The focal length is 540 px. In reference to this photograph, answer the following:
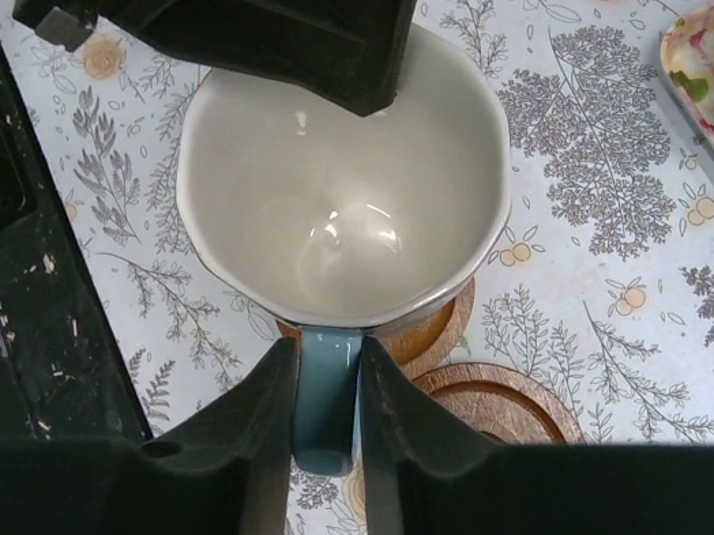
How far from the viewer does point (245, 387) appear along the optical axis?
10.3 centimetres

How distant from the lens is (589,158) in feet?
0.969

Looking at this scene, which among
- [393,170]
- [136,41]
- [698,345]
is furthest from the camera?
[136,41]

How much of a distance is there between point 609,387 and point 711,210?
10.6cm

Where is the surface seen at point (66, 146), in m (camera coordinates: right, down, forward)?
(-0.187, -0.078, 0.336)

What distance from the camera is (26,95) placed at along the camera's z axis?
34.5cm

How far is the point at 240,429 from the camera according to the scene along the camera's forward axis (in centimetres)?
8.2

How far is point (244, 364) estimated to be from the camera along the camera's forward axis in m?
0.300

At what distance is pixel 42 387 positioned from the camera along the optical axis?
31.4cm

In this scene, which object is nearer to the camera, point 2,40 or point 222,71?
point 222,71

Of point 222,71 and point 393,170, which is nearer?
point 222,71

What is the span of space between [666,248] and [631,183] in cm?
3.9

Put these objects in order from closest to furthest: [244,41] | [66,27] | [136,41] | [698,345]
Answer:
[66,27] < [244,41] < [698,345] < [136,41]

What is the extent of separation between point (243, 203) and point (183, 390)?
190mm

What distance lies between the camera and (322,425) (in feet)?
0.411

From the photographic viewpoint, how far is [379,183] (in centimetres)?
16.9

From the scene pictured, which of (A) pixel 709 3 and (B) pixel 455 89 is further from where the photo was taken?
(A) pixel 709 3

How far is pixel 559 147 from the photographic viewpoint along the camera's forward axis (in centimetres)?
29.8

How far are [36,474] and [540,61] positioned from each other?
12.92 inches

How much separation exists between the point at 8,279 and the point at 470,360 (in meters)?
0.288

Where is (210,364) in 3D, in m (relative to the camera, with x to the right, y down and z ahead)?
(-0.084, 0.056, 0.302)

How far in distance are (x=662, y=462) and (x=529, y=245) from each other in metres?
0.269

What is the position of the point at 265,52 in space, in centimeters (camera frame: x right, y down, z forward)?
(-2.3, -5.3, 13.1)
